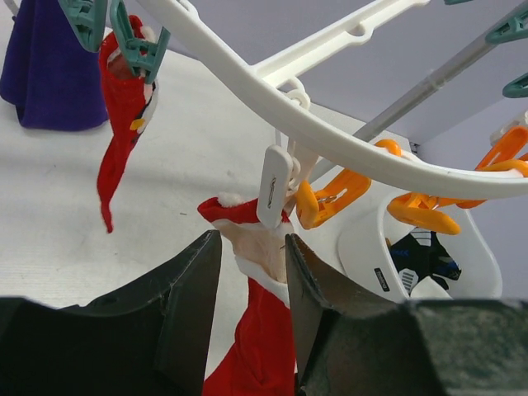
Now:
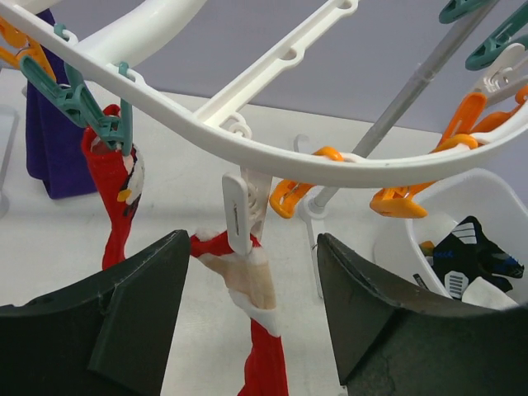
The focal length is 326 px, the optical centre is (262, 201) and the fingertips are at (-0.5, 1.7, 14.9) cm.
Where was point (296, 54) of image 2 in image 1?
[364, 31]
